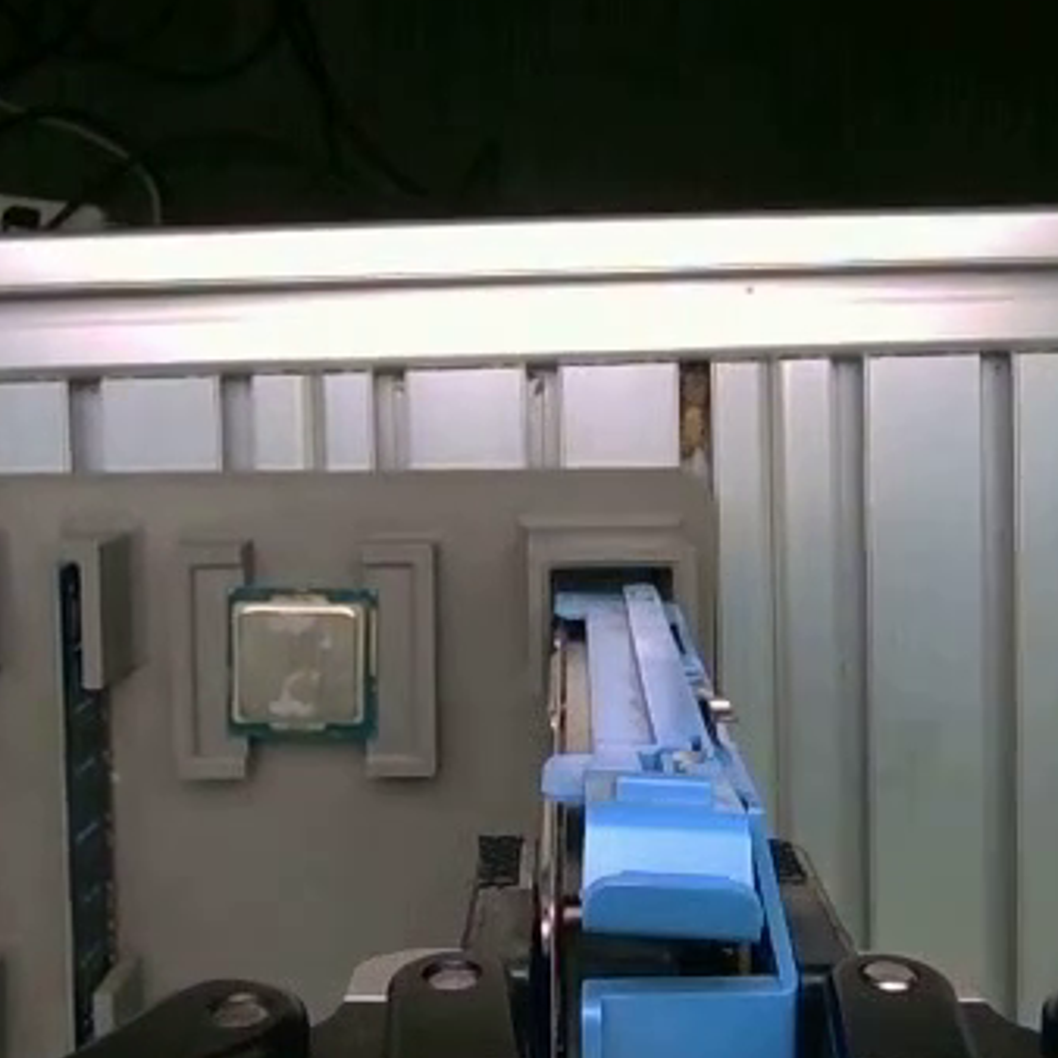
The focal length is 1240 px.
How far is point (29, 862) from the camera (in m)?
0.318
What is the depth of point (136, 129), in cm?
114.3
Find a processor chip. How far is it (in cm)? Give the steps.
Location: (305, 674)
Edges: (300, 735), (304, 588)
Apparent span = √((304 − 300)² + (735 − 588)²) = 147 px
True span ≈ 3.7 cm
Depth = focal length × true span ÷ apparent span = 1240 × 3.7 ÷ 147 = 31.2 cm
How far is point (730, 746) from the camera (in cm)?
16.4
